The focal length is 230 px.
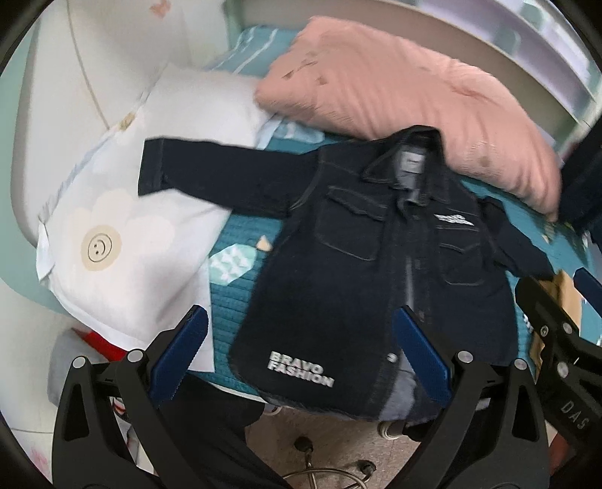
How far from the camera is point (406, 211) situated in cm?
41.7

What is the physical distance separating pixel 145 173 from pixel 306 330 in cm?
39.7

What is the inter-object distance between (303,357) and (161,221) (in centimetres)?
31.3

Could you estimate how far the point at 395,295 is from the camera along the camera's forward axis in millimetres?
356

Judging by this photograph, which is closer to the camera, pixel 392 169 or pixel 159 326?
pixel 159 326

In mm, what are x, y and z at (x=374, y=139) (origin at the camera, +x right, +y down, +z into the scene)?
(174, -239, 481)

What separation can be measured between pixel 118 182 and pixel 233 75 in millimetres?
405

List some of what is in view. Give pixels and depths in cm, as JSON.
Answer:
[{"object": "teal bed", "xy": [233, 316], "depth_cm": 33.9}, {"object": "white pillow", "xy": [124, 210], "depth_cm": 31.7}, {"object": "denim jacket", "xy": [380, 263], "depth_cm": 37.9}]

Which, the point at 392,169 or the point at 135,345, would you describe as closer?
the point at 135,345

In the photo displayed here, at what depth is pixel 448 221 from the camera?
1.343ft

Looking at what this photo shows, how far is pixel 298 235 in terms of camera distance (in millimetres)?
399

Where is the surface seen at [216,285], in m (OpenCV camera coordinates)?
(-0.138, 0.073, 0.360)

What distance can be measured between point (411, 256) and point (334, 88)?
1.249 feet

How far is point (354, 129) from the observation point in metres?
0.474

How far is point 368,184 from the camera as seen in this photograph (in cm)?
44.7

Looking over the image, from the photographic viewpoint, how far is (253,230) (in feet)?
1.351

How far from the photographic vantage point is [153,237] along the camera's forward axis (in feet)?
1.045
